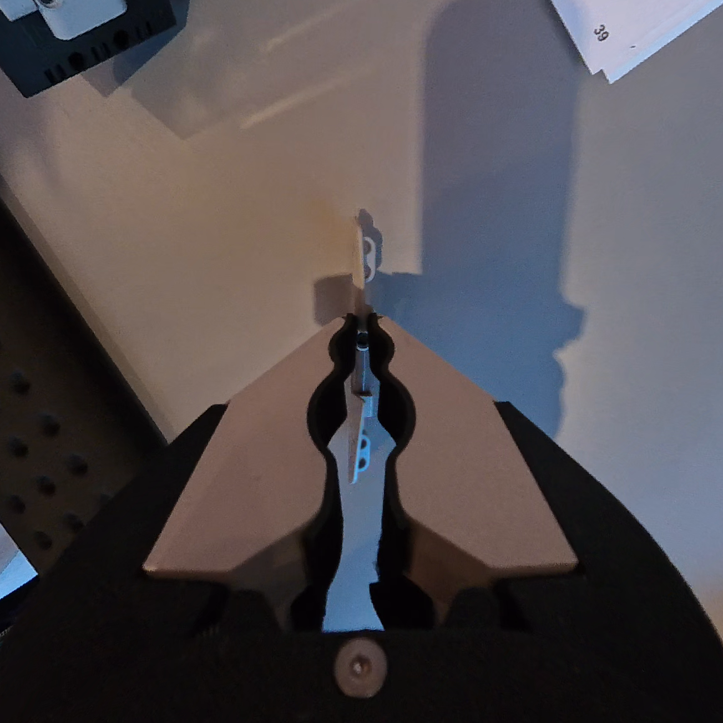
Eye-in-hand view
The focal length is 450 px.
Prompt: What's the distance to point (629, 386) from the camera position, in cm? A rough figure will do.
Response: That's 16 cm.

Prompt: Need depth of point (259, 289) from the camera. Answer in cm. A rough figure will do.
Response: Looks like 18 cm.

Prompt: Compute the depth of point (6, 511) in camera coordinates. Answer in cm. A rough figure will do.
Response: Roughly 22 cm from the viewpoint.

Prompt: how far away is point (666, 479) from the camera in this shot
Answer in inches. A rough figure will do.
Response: Roughly 6 in.

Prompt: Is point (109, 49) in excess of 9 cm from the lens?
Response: yes

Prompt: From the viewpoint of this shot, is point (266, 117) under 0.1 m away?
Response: no

